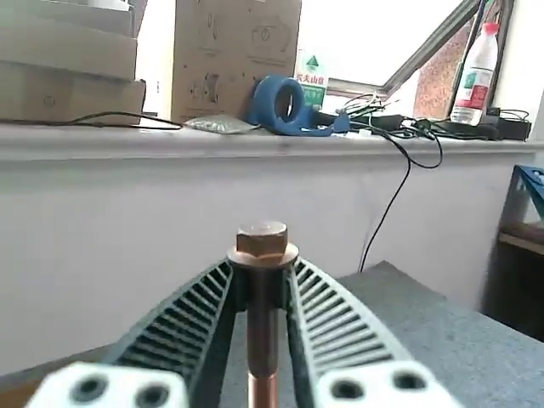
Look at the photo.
Judging by eye, point (375, 349) is 8.3cm from the camera.
The z-distance from the camera to the copper bolt at pixel (259, 297) is 11.6cm.
Ranking point (499, 58) and point (324, 176) by depth, the farther comes out as point (499, 58).
Of point (360, 332) and point (206, 165), the more distant from the viewpoint is point (206, 165).
Point (523, 85) is at a depth of 102.7cm.
